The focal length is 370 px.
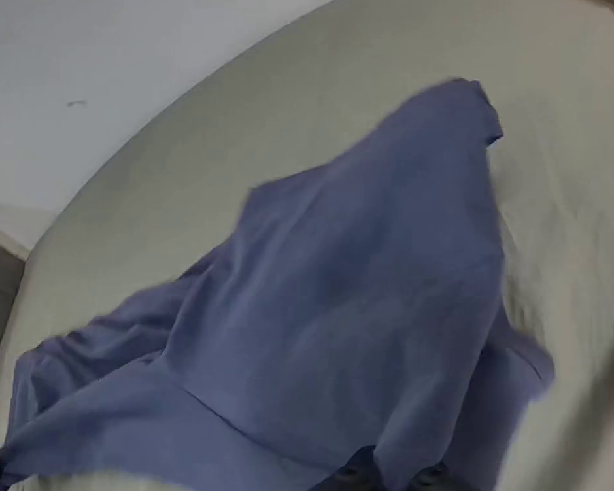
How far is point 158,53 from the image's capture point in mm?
724

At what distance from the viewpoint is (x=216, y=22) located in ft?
2.263

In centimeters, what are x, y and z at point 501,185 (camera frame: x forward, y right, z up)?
(20.7, 11.8, 4.0)

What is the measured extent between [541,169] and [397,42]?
0.899 ft

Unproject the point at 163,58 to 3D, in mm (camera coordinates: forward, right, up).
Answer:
(734, -329, 409)

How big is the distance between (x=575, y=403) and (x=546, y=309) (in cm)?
4.9

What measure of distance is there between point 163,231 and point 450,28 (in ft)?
1.296

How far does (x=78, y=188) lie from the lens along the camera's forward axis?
37.39 inches

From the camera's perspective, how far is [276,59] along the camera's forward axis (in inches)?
22.10

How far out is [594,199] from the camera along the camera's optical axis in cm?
16.6

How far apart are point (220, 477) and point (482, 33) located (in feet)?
1.475

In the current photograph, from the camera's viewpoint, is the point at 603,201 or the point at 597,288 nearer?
the point at 597,288

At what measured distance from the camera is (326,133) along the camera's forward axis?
342 mm

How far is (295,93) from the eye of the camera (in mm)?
435

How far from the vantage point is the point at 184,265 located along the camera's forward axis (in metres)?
0.351

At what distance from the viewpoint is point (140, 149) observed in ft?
2.347

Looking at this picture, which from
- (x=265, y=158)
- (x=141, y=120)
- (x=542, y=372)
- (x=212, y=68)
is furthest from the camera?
(x=141, y=120)

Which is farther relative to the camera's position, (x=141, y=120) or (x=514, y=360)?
(x=141, y=120)

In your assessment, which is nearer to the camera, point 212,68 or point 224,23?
point 224,23

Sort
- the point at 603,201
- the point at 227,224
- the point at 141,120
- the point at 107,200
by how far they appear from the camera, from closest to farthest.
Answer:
the point at 603,201 → the point at 227,224 → the point at 107,200 → the point at 141,120

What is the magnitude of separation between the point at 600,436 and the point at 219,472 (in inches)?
8.50

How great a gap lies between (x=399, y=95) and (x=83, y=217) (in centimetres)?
69.6

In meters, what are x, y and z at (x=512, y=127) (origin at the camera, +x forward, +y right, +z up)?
(0.228, 0.140, 0.089)
